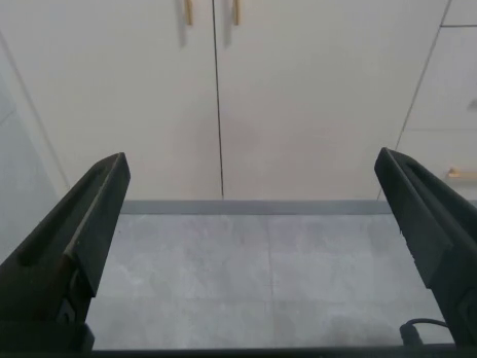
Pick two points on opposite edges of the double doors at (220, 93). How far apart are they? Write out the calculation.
Real size: about 80.1 cm
Edges: (27, 93), (413, 93)
Apparent size = 413 - 27 = 386 px
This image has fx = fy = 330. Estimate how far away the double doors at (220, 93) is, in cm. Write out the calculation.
Depth = focal length * real size / apparent size = 330 * 80.1 / 386 = 68.5 cm
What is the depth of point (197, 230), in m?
0.967
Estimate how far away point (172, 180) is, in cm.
85.1
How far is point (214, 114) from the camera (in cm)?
72.3
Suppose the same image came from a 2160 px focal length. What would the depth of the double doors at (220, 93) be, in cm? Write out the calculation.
Depth = focal length * real size / apparent size = 2160 * 80.1 / 386 = 448.2 cm
